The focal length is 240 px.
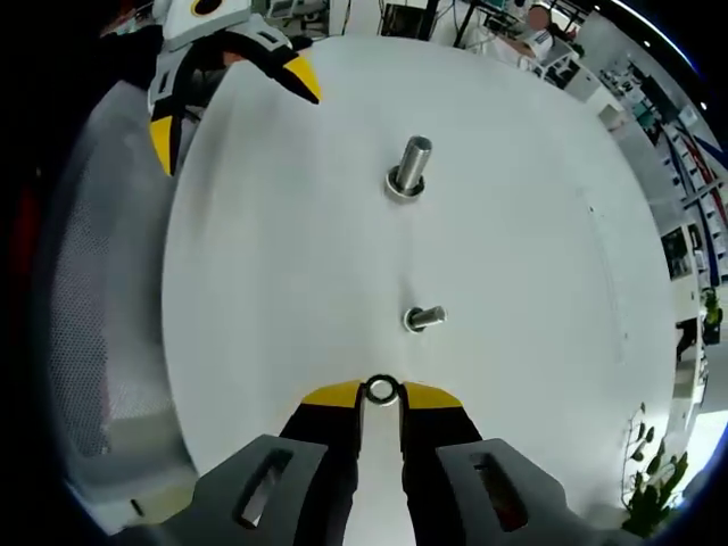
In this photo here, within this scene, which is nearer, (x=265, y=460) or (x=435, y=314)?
(x=265, y=460)

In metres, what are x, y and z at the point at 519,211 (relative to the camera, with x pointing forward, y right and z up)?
(0.232, 0.167, 0.076)

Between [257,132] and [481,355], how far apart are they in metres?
0.333

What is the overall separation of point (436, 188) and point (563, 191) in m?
0.225

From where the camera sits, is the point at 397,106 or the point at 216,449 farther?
the point at 397,106

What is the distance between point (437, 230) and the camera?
0.212 metres

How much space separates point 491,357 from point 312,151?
0.868 ft

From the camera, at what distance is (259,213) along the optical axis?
19.8 centimetres

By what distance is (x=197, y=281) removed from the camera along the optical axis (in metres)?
0.177

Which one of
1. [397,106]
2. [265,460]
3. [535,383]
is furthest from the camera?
[397,106]

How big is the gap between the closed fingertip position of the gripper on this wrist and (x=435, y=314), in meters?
0.057

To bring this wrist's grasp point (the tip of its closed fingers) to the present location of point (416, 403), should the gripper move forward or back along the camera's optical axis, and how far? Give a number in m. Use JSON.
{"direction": "back", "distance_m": 0.042}

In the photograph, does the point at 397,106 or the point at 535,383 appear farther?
the point at 397,106

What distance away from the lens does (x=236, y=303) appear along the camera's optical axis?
6.99 inches

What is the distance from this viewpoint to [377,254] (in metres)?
0.200

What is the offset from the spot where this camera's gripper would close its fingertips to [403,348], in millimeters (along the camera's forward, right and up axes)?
(58, 20, 6)

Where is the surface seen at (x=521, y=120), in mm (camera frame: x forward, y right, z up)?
(290, 257, 272)

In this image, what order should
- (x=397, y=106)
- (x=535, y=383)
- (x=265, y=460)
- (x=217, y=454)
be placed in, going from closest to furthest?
(x=265, y=460)
(x=217, y=454)
(x=535, y=383)
(x=397, y=106)

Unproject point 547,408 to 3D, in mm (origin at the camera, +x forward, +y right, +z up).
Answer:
(181, 189, -142)

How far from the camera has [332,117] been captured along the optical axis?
236 mm

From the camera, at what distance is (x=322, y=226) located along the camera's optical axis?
201 millimetres

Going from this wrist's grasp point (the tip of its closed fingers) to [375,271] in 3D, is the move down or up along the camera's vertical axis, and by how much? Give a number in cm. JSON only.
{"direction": "up", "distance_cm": 6.7}

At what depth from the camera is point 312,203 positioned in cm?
20.6

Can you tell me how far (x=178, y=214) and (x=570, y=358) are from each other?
46.4 centimetres

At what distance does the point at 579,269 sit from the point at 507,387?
18.6 cm

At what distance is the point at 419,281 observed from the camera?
0.198 meters

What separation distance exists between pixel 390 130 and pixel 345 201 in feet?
0.374
